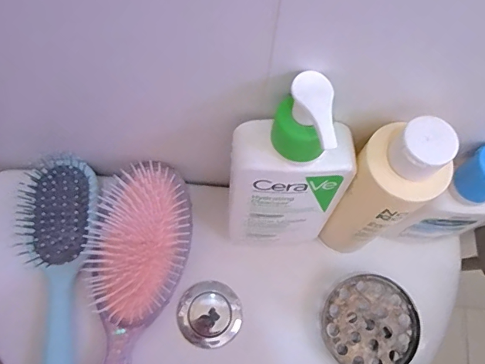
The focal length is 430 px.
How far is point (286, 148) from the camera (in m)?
0.248
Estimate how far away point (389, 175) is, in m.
0.250
